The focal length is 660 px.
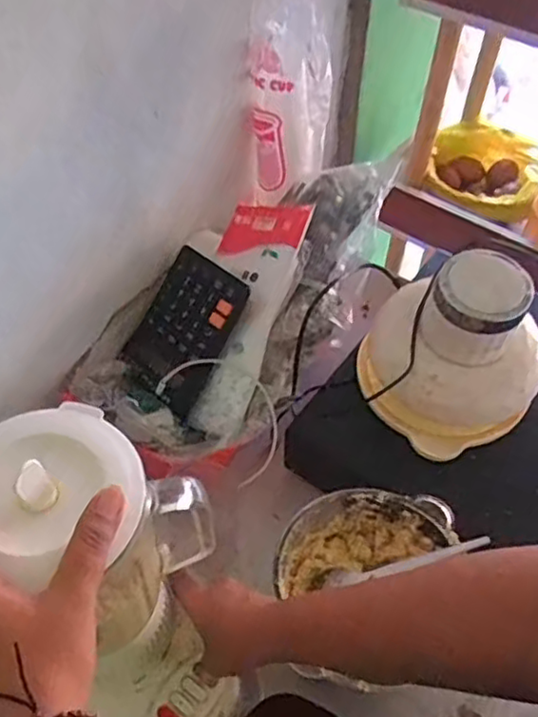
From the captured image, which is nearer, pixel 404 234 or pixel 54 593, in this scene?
pixel 54 593

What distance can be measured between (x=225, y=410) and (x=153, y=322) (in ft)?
0.474

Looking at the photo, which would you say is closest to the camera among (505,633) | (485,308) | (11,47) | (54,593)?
(54,593)

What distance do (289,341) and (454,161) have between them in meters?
0.509

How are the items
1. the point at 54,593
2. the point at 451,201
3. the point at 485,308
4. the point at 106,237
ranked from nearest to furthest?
the point at 54,593, the point at 485,308, the point at 106,237, the point at 451,201

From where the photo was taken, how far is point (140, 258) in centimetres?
73.2

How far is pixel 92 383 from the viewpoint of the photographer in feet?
2.282

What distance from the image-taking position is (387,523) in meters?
0.653

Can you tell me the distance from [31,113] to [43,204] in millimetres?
81

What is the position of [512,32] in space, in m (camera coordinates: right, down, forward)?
(0.259, -0.347, 0.741)

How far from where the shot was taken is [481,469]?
0.746 metres

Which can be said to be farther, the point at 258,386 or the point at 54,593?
the point at 258,386

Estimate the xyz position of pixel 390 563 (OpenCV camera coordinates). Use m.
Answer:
(0.116, 0.197, 0.625)

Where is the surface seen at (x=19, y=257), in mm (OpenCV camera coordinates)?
(-226, -91, 588)

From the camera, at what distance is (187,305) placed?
2.420 ft

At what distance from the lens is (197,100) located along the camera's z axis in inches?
27.62

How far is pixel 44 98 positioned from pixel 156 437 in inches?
12.52

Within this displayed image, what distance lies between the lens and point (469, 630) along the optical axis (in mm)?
394

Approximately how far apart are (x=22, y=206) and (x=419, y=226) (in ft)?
1.967

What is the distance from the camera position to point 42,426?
1.263ft

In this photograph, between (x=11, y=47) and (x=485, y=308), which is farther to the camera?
(x=485, y=308)

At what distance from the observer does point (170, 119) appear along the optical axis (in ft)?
2.229

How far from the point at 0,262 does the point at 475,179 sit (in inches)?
30.17
